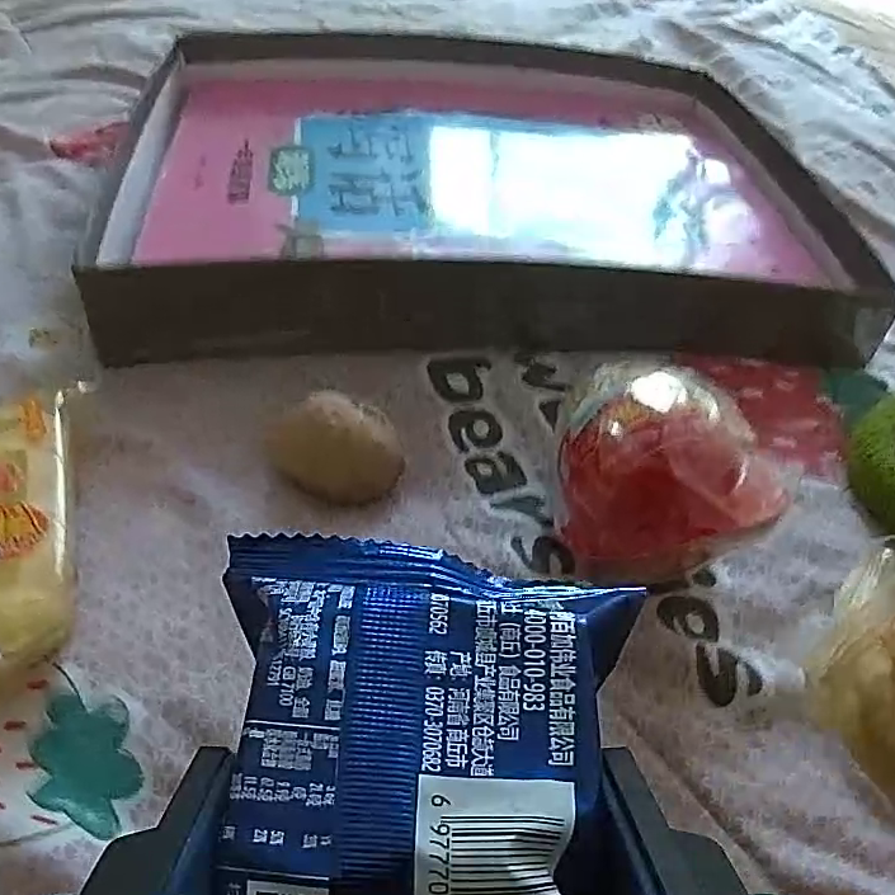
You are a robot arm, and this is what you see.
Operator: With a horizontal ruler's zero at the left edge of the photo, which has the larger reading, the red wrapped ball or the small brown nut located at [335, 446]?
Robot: The red wrapped ball
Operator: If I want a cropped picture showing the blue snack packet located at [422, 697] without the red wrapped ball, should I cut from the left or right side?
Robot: Right
